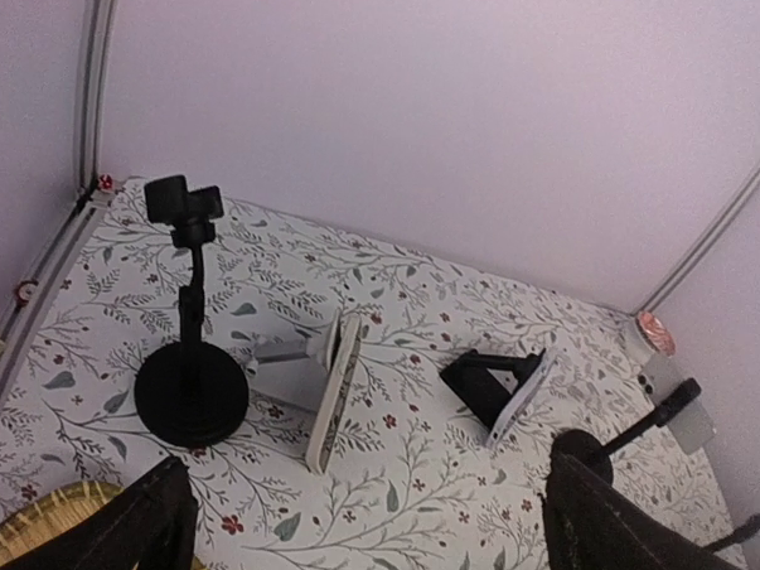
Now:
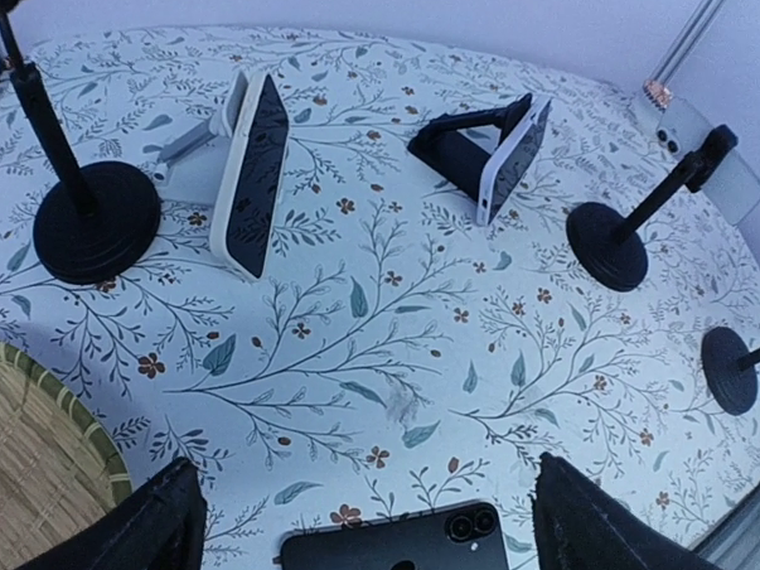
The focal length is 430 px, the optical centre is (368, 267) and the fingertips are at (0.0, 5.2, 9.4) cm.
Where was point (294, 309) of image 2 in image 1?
[345, 500]
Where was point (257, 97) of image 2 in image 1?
[352, 342]
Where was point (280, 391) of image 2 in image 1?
[330, 559]
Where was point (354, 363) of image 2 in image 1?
[385, 545]
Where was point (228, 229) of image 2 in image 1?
[323, 441]
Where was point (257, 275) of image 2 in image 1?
[323, 470]
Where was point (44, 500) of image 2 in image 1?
out of view
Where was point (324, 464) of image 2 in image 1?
out of view
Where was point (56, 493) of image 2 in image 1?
out of view
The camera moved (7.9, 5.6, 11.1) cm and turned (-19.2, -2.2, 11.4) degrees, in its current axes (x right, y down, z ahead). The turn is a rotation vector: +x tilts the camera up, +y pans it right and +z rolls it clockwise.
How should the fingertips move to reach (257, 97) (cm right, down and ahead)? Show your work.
Match in image 1: (352, 342)
Lens distortion: too large to triangulate
Estimated depth: about 27.9 cm
Right of the camera: about -7.7 cm
Down from the camera: about -11.9 cm
Offset = (right, down, depth) - fingertips = (-7.7, -11.9, 27.9) - (0.0, 5.2, 9.4) = (-7.7, -17.1, 18.5) cm
Is that point where the fingertips would close? no
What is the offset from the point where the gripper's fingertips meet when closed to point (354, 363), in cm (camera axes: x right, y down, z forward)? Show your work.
Match in image 1: (385, 545)
Lens distortion: too large to triangulate
Estimated depth: about 29.8 cm
Right of the camera: about -0.9 cm
Down from the camera: about 6.8 cm
Offset = (right, down, depth) - fingertips = (-0.9, 6.8, 29.8) - (0.0, 5.2, 9.4) = (-0.9, 1.6, 20.4) cm
Is that point where the fingertips would close? no
